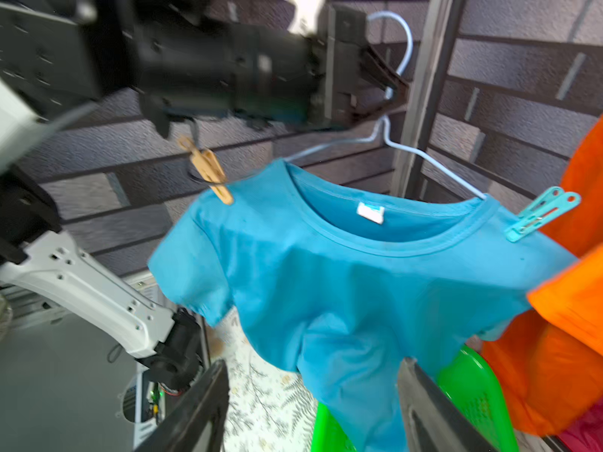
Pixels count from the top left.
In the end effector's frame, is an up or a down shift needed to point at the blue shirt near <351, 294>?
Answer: It's down.
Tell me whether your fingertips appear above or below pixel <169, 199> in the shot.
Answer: In the shot, the fingertips are below pixel <169, 199>.
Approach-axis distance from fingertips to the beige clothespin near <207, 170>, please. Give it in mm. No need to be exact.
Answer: Still 193 mm.
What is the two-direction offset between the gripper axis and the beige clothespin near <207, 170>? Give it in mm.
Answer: Shift 108 mm left and 21 mm up.
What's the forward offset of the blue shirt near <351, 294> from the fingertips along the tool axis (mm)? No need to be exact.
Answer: 161 mm in the pointing direction.
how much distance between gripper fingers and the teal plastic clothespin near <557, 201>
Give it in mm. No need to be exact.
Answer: roughly 256 mm
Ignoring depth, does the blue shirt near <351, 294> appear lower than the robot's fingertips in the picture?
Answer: No.
